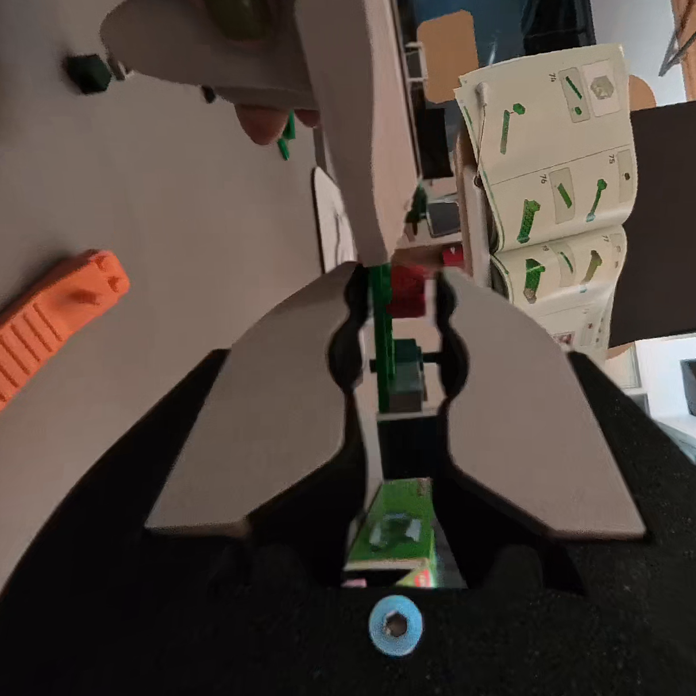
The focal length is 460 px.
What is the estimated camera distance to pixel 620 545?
0.198ft

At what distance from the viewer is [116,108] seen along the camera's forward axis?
18.0 centimetres

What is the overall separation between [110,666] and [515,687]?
0.131ft

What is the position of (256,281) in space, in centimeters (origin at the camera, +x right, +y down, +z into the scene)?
(-5.5, -4.4, 29.7)

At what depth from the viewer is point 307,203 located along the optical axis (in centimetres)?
43.4

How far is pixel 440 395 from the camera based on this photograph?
3.800m

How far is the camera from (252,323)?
0.936 feet

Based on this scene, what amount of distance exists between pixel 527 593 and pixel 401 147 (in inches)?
3.18

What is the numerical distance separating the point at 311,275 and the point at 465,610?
38.6cm

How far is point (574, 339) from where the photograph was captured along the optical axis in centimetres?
55.0

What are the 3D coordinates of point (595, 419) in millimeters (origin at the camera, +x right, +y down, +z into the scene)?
(43, 12, 76)

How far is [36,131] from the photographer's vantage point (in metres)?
0.145

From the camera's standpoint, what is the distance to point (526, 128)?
42.3cm

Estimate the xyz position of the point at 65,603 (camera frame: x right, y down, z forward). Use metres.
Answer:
(-0.032, 0.029, 0.062)

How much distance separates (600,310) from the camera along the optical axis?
535 mm

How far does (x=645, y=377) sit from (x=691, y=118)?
3760 millimetres
